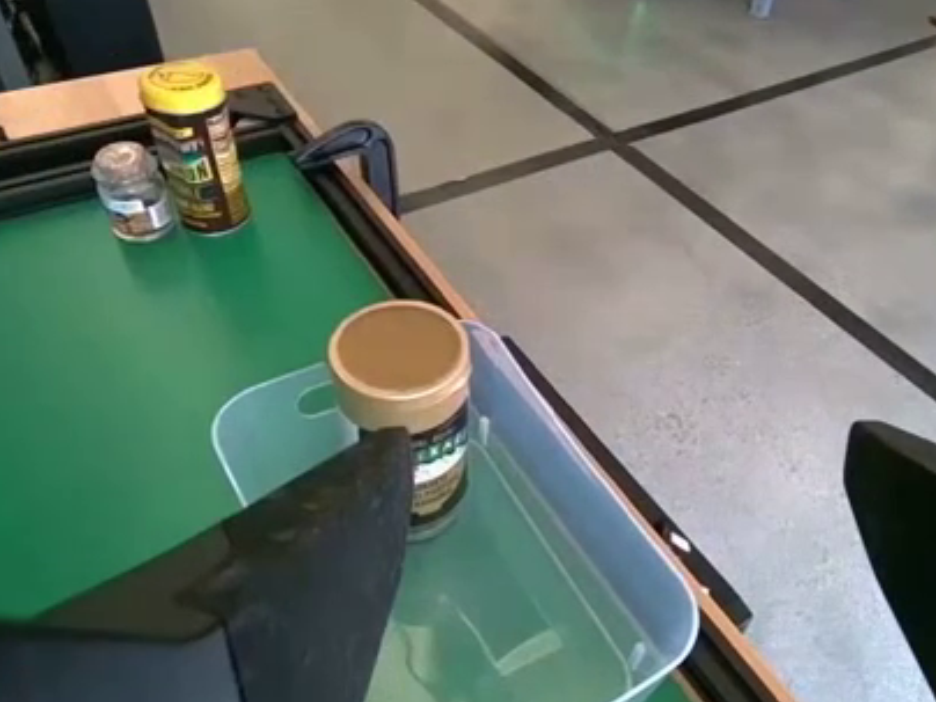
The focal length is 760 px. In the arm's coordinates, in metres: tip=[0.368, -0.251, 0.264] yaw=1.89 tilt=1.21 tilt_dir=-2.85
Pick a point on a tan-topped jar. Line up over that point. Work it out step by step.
Tan-topped jar: pixel (399, 408)
Going straight down, the gripper lands: below the picture
Offset right in the picture ≈ -0.060 m
Offset up in the picture ≈ 0.141 m
Picture right, in the arm's axes = (cos(yaw), sin(yaw)) = (cos(1.89), sin(1.89)) = (-0.314, 0.949)
Picture up, in the arm's axes = (-sin(yaw), cos(yaw)) = (-0.949, -0.314)
Move = offset right · picture right + offset up · picture up = -0.060 · (-0.314, 0.949) + 0.141 · (-0.949, -0.314) = (-0.115, -0.101) m
New position = tip + move = (0.368, -0.251) + (-0.115, -0.101) = (0.253, -0.352) m
Distance to move = √((-0.115)² + (-0.101)²) = 0.153 m
Already lined up (within 0.02 m)? 0.153 ≥ 0.02, so no
